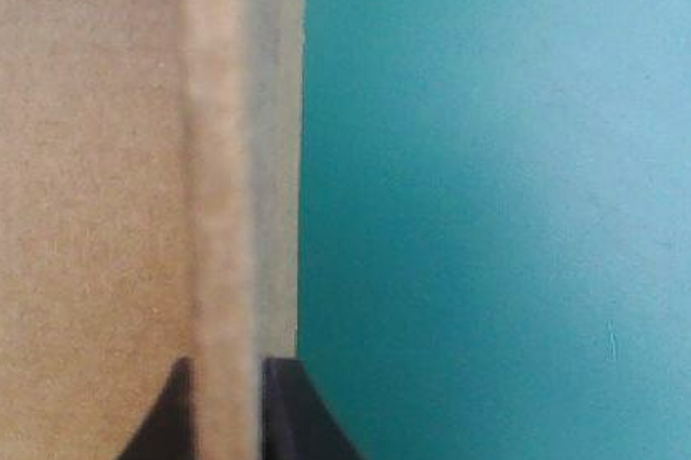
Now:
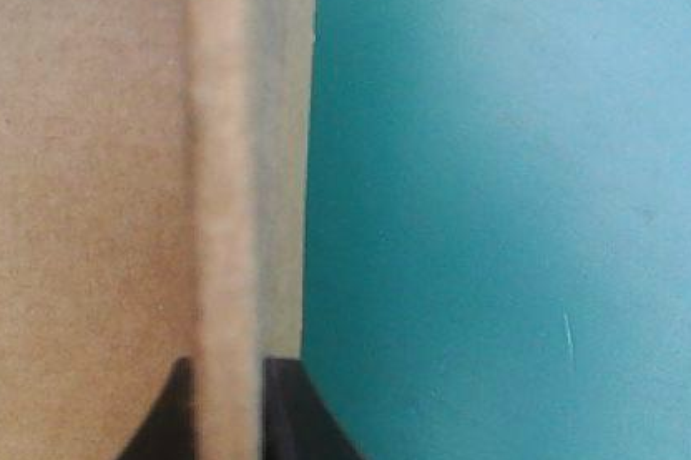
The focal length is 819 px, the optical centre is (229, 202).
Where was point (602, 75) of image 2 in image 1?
[631, 143]
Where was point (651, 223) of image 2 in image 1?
[673, 252]
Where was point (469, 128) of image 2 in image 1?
[531, 182]
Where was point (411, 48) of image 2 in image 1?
[486, 124]
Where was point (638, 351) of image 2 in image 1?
[666, 351]
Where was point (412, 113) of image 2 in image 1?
[488, 171]
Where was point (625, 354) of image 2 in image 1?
[656, 354]
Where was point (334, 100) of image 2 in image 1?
[428, 161]
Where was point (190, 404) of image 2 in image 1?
on the gripper
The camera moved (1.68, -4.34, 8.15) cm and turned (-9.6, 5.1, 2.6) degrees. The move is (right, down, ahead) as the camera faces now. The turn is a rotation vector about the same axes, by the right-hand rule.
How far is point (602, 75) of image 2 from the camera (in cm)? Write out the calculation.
Same point in image 1: (631, 143)
Lens distortion: small
With the camera's turn undone = (631, 143) rotated by (9.6, -5.1, -2.6) degrees = (548, -10)
Parallax in y = -10 - 75 = -85 px
Pixels from centre = -10 - 202 = -212 px
Depth = (focal length · move down - pixels from centre · move ahead) / parallax = (819 · (-4.34) - (-212) · 8.15) / (-85) = (-3554.46 - (-1727.8)) / (-85) = -1826.66 / (-85) = 21.5 cm
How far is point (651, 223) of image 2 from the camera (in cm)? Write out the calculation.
Same point in image 1: (673, 252)
Lens distortion: small
With the camera's turn undone = (673, 252) rotated by (9.6, -5.1, -2.6) degrees = (584, 97)
Parallax in y = 97 - 223 = -126 px
Pixels from centre = 97 - 202 = -105 px
Depth = (focal length · move down - pixels from centre · move ahead) / parallax = (819 · (-4.34) - (-105) · 8.15) / (-126) = (-3554.46 - (-855.75)) / (-126) = -2698.71 / (-126) = 21.4 cm
